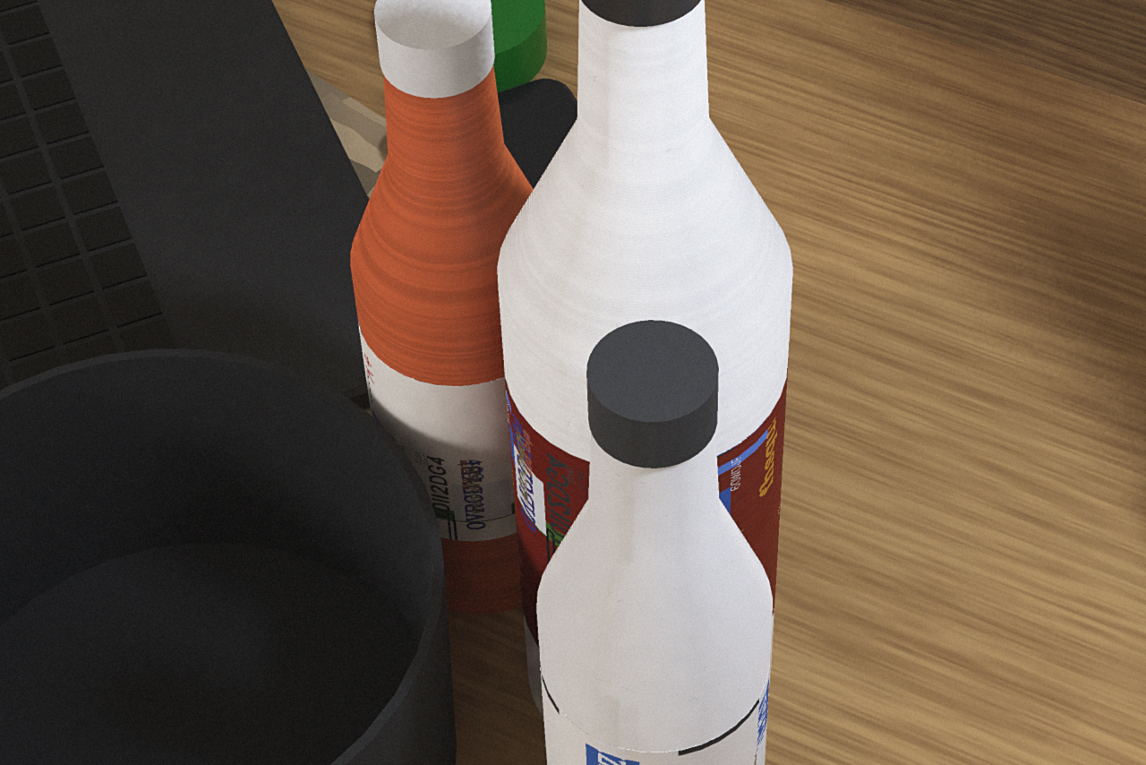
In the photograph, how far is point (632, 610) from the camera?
63.0cm

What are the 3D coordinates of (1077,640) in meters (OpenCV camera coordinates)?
(0.158, 0.081, 0.816)

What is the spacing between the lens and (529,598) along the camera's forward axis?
2.492ft

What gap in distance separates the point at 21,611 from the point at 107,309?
121mm

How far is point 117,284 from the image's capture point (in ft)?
2.97

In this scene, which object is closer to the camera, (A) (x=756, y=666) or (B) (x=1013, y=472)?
(A) (x=756, y=666)

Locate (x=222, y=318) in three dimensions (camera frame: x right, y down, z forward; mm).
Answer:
(-120, -22, 894)

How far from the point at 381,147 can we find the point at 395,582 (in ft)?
0.70

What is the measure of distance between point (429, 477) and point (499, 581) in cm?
5.6

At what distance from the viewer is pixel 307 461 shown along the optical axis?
31.38 inches

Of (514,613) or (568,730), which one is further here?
(514,613)

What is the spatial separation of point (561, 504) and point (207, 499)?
0.17 metres

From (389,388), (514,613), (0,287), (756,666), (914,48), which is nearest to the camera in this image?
(756,666)

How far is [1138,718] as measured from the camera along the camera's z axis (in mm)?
797

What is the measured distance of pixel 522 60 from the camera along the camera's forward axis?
0.97 metres

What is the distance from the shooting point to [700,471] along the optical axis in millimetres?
604

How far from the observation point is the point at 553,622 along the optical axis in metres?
0.65
